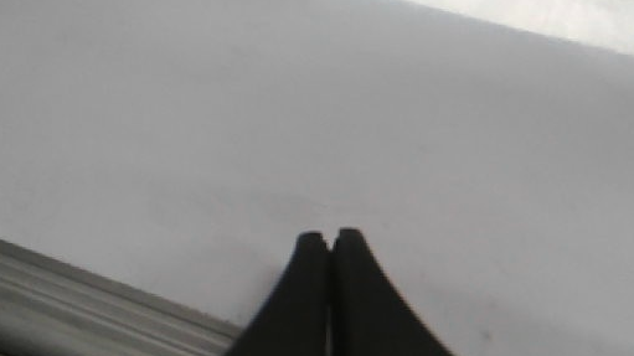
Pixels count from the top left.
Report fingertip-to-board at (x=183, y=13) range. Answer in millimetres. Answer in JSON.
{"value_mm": 88}
